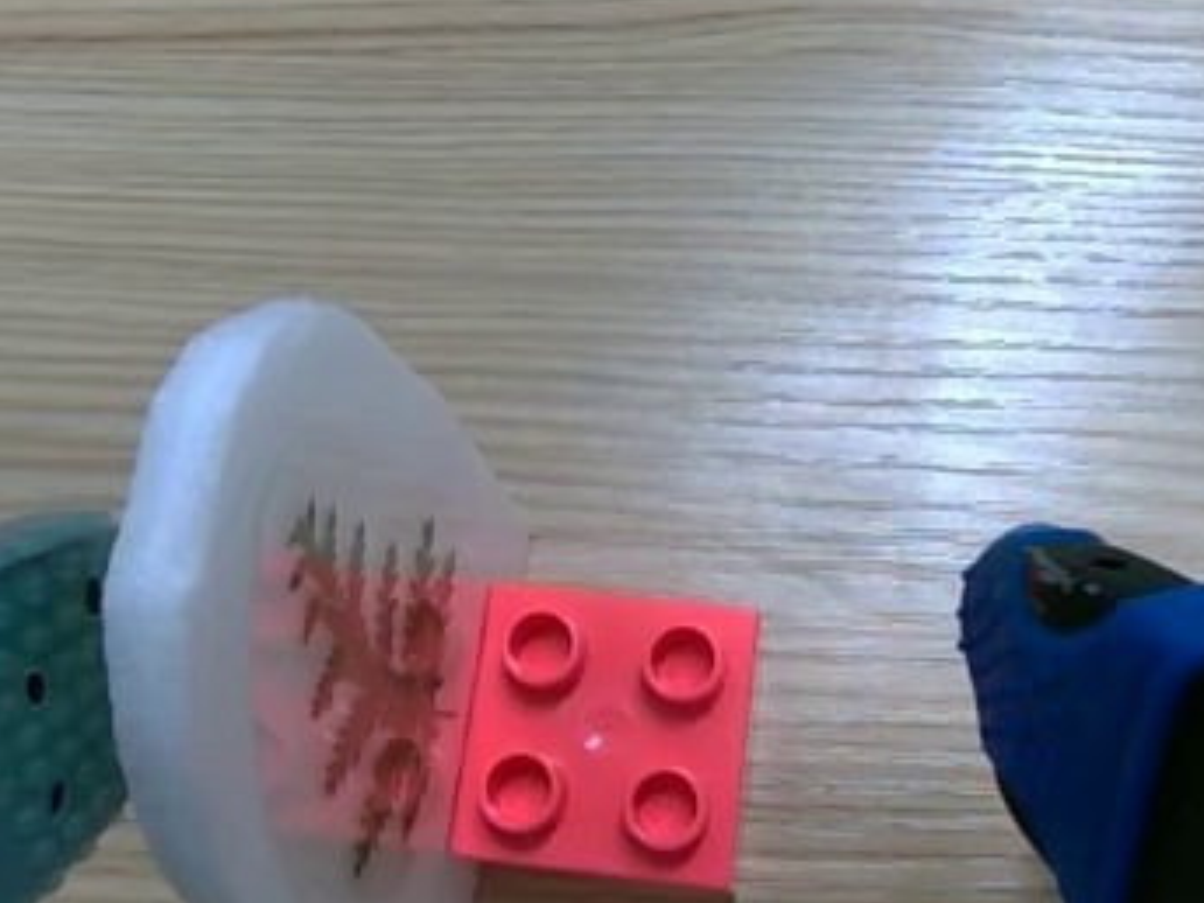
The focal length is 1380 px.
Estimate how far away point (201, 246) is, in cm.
20.1
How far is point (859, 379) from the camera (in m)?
0.190
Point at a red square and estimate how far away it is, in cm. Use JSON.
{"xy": [603, 768], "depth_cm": 15.6}
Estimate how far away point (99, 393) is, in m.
0.194
